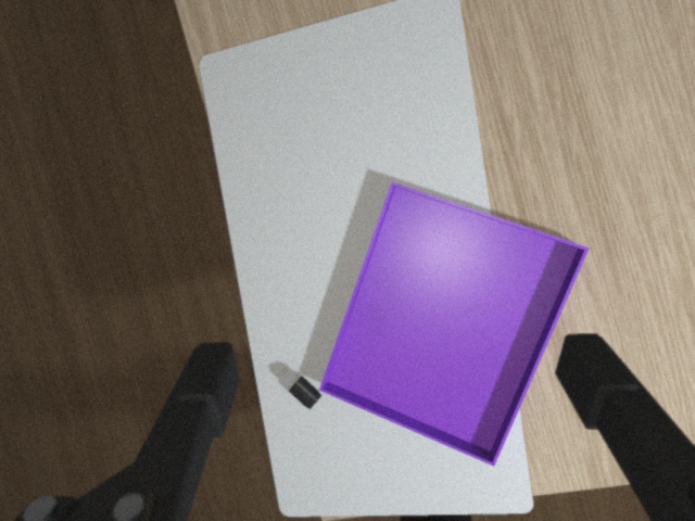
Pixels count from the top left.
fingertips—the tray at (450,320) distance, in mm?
The distance separating the tray at (450,320) from the fingertips is 252mm.
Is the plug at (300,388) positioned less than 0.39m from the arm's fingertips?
yes
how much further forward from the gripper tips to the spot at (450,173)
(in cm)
The gripper's remaining advance to be level with the spot at (450,173) is 24.9cm.
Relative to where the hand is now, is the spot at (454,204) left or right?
Compared with the jaws, the spot at (454,204) is off to the right.
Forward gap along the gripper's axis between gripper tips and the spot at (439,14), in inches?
Along the tool axis, the spot at (439,14) sits beyond the tool tip by 11.9in.
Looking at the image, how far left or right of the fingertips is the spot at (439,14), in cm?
To be in line with the spot at (439,14), the fingertips should slide 5.7cm right.
